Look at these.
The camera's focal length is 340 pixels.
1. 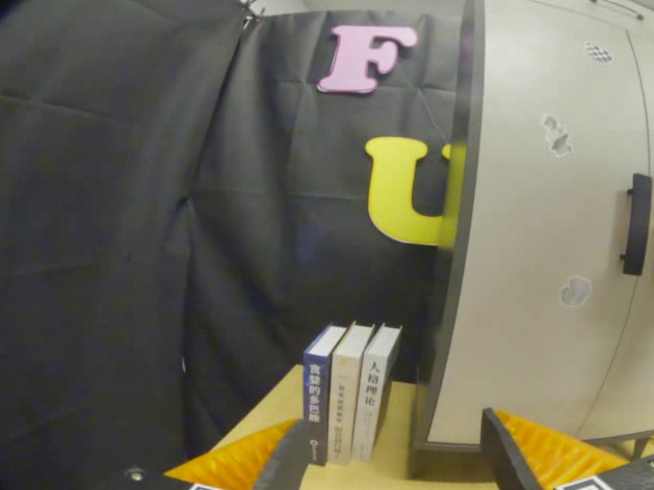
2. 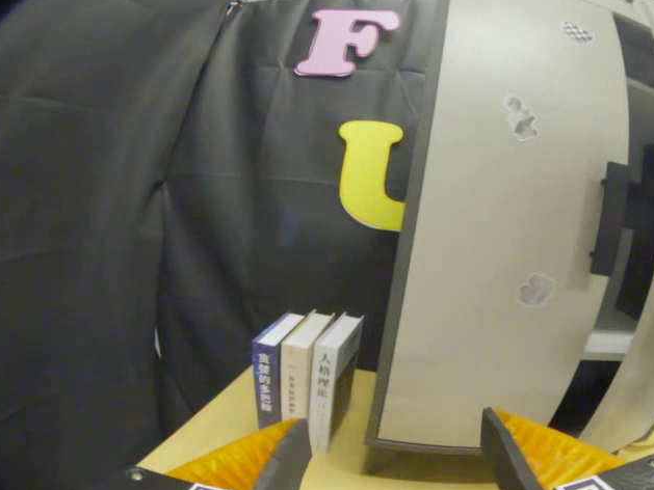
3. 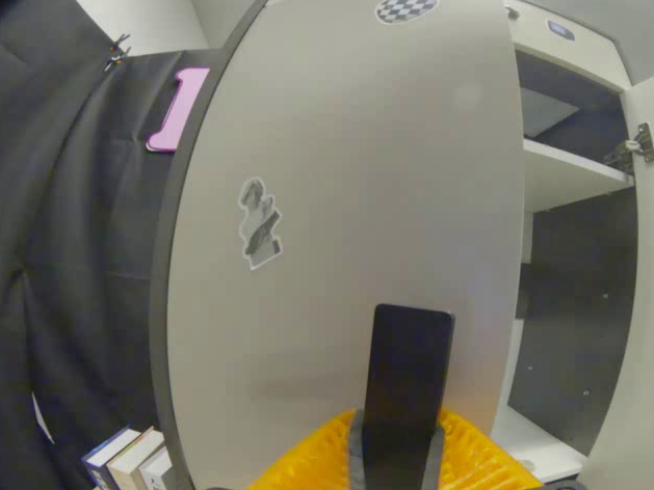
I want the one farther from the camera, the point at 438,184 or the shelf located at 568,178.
The shelf located at 568,178.
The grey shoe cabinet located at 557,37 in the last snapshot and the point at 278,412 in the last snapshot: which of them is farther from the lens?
The grey shoe cabinet located at 557,37 in the last snapshot.
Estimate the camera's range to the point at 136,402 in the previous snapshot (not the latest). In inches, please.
30.6 in.
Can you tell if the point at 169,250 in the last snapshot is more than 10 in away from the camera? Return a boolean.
False
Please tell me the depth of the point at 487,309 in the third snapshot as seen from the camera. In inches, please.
5.2 in.
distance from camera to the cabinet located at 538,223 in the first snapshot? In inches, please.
13.7 in.
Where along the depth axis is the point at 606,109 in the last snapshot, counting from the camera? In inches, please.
13.5 in.
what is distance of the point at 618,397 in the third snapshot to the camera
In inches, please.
10.1 in.
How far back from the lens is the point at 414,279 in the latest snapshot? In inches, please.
5.9 in.
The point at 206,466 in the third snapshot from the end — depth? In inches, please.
3.6 in.
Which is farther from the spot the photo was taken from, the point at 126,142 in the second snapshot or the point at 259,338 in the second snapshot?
The point at 126,142 in the second snapshot.
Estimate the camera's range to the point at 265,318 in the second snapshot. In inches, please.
36.8 in.
